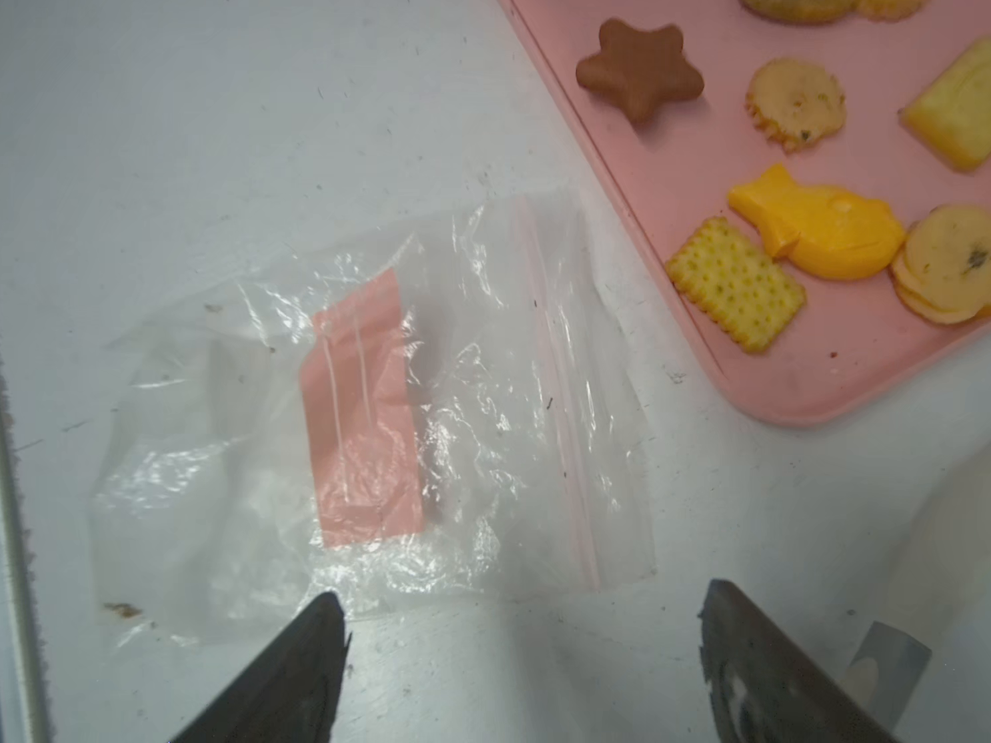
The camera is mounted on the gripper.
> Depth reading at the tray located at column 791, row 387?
17 centimetres
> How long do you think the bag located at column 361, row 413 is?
20 centimetres
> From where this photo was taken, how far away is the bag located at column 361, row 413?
17 centimetres
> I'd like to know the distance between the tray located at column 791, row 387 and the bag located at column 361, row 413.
17 centimetres
